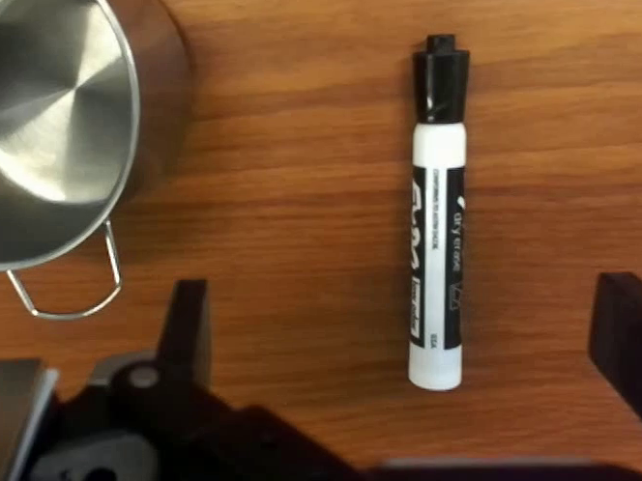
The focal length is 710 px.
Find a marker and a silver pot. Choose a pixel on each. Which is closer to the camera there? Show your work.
Marker: pixel (439, 238), depth ≈ 25.8 cm
Silver pot: pixel (158, 77), depth ≈ 21.9 cm
Comparison: 21.9 < 25.8
Closer: silver pot
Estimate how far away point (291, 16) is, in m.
0.261
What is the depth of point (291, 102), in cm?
26.8
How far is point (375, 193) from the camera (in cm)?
27.2
